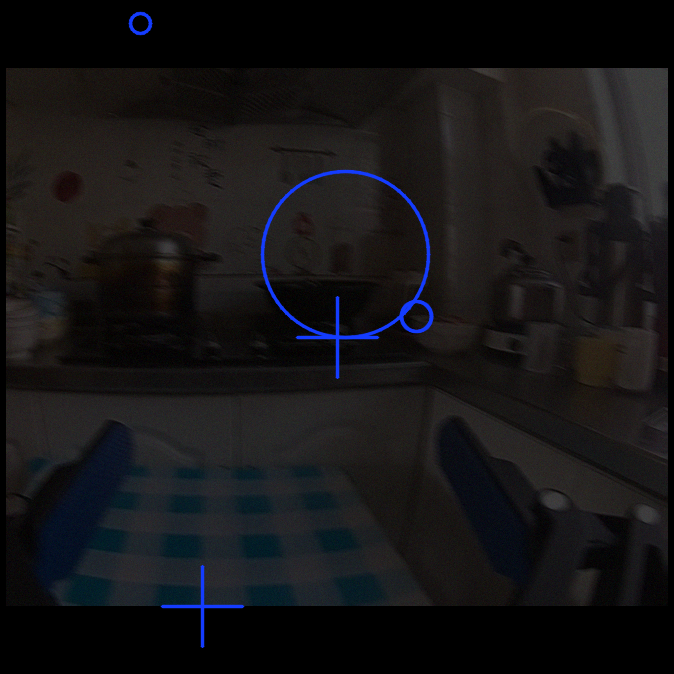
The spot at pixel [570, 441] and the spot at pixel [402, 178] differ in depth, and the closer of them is the spot at pixel [570, 441].
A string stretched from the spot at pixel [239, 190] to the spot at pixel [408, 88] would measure 666 millimeters.
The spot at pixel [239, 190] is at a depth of 1101 millimeters.
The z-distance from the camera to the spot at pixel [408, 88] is 1047 millimeters.
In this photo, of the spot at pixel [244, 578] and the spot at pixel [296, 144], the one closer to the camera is the spot at pixel [244, 578].
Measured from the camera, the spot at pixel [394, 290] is 1128 millimeters away.
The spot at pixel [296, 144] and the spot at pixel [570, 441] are 1138 millimeters apart.
